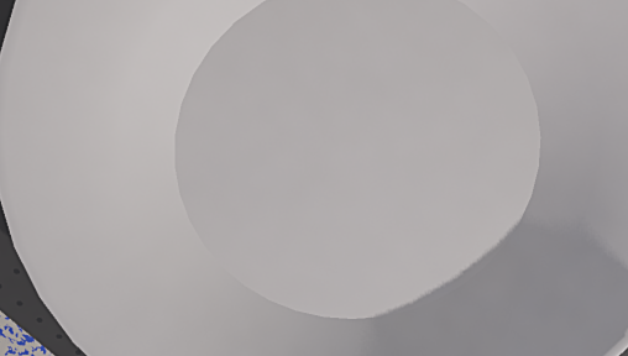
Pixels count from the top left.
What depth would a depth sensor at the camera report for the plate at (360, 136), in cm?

Around 15.3 cm

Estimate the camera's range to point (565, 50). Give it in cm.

Around 13.9 cm

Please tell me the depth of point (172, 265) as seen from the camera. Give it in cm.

Around 16.3 cm

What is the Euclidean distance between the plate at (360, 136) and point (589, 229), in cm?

Around 7.0 cm

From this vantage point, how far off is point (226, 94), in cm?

Around 14.8 cm

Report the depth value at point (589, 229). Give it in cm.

Around 15.6 cm

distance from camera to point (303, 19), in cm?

Around 14.0 cm

